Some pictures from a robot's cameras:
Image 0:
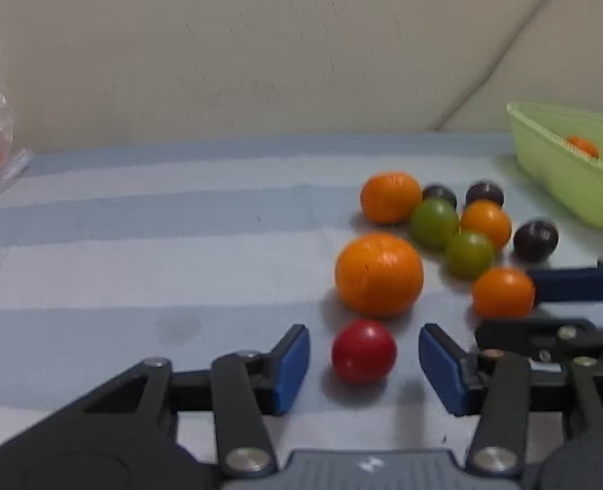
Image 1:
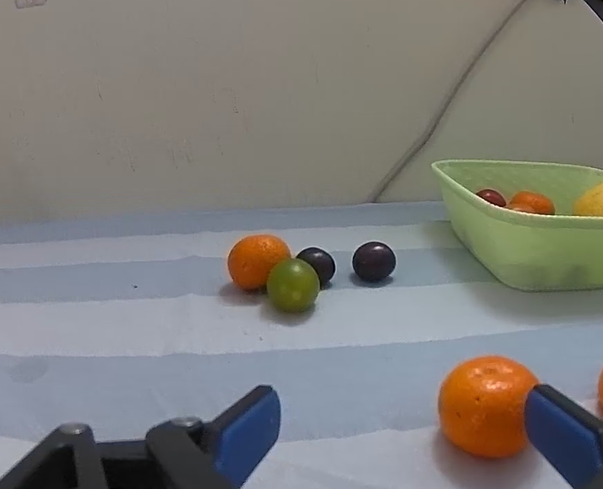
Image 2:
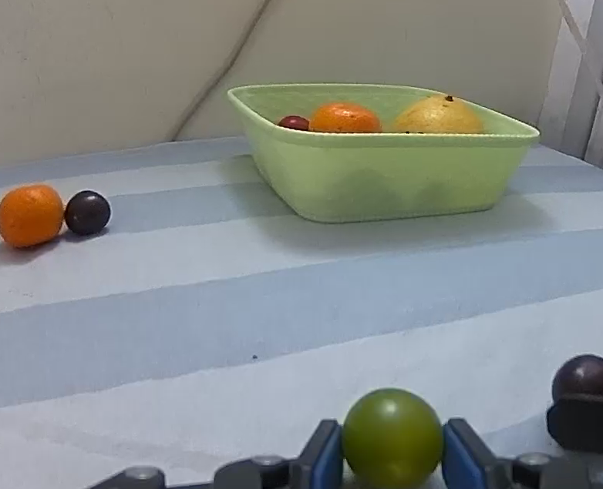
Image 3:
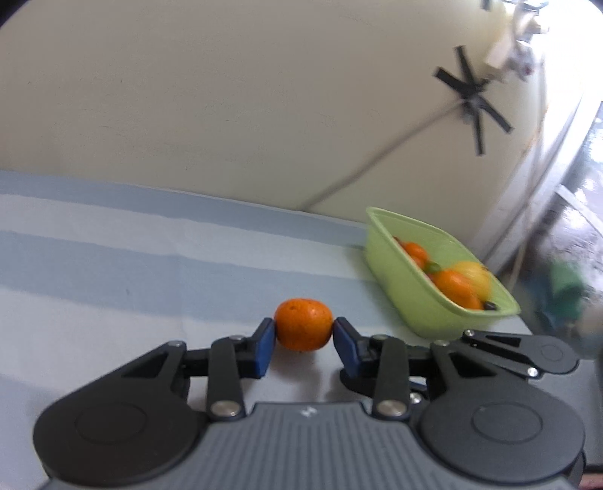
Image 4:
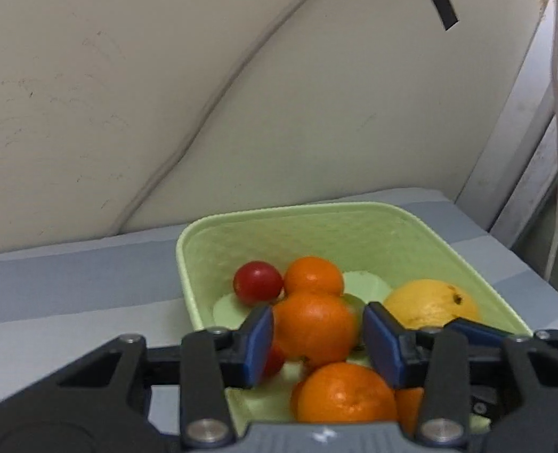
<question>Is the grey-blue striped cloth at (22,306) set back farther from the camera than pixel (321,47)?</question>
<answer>No</answer>
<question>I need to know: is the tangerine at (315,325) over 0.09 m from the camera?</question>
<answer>Yes</answer>
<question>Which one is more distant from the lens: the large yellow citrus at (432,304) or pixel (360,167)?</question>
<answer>It would be pixel (360,167).</answer>
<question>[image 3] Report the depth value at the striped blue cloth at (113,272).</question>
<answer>About 0.152 m from the camera.</answer>
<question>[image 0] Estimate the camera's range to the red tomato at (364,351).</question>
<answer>The depth is 0.144 m.</answer>
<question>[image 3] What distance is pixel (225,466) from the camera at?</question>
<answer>0.040 m from the camera.</answer>
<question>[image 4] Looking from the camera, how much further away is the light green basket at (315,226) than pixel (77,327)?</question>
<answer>My estimate is 0.058 m.</answer>
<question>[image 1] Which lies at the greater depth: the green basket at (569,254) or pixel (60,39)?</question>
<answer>My answer is pixel (60,39).</answer>
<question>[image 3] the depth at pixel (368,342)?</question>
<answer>0.113 m or so.</answer>
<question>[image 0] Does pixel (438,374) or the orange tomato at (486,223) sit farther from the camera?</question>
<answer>The orange tomato at (486,223) is deeper.</answer>
